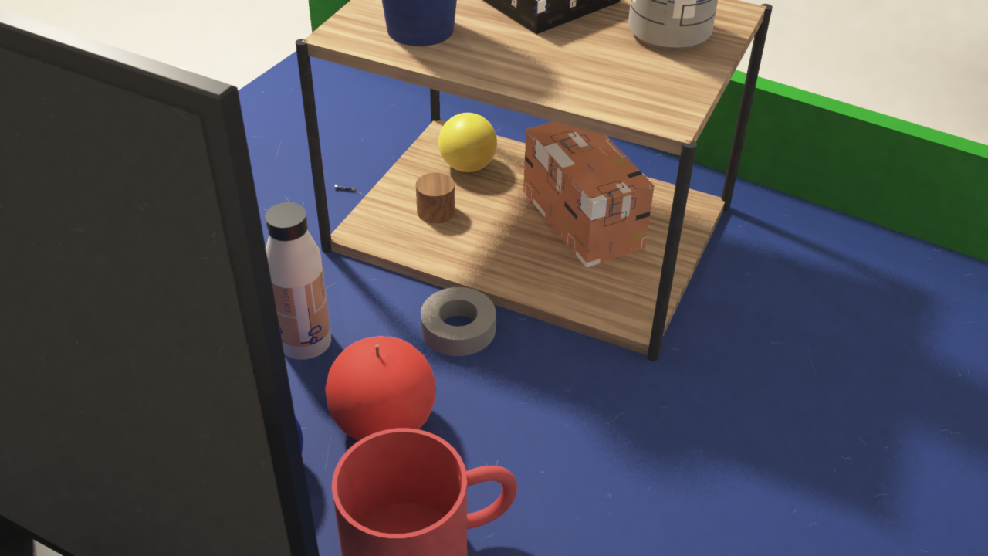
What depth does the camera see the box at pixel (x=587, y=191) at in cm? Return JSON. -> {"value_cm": 88.3}
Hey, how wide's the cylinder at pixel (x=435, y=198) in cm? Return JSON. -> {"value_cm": 3.4}
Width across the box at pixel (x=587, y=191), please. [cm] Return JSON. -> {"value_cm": 9.4}
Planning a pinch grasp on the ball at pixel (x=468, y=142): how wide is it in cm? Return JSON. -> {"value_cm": 5.5}
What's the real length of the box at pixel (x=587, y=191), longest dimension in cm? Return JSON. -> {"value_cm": 14.5}
